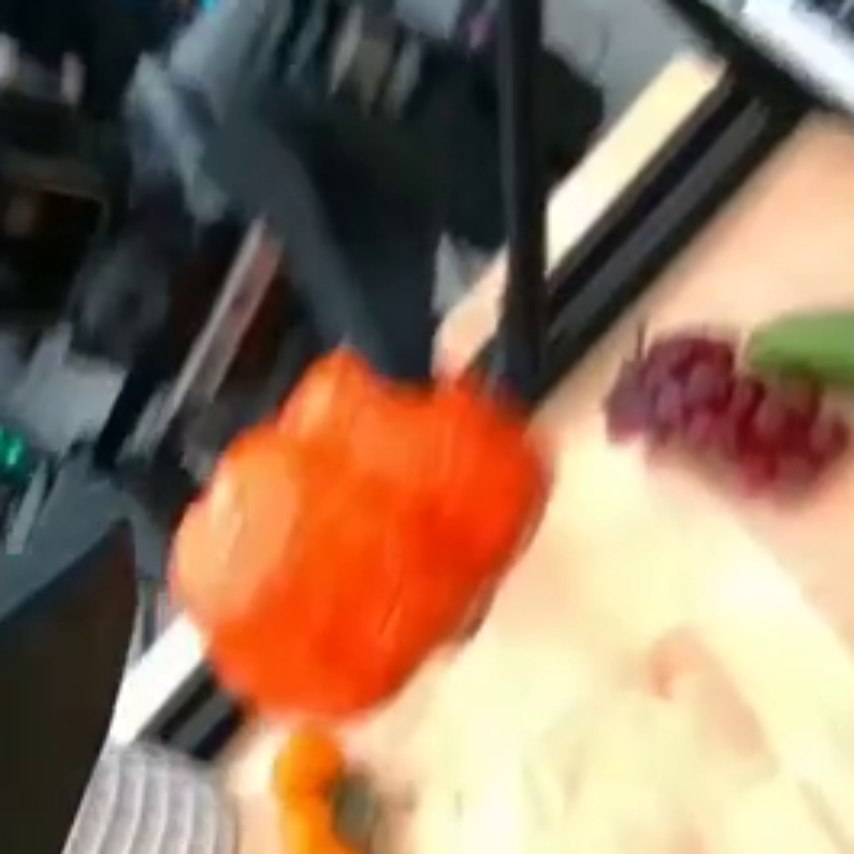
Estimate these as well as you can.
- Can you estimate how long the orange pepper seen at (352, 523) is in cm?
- 7.7 centimetres
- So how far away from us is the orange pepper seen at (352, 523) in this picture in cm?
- 18.8 centimetres
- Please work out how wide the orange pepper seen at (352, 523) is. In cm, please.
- 5.5 centimetres
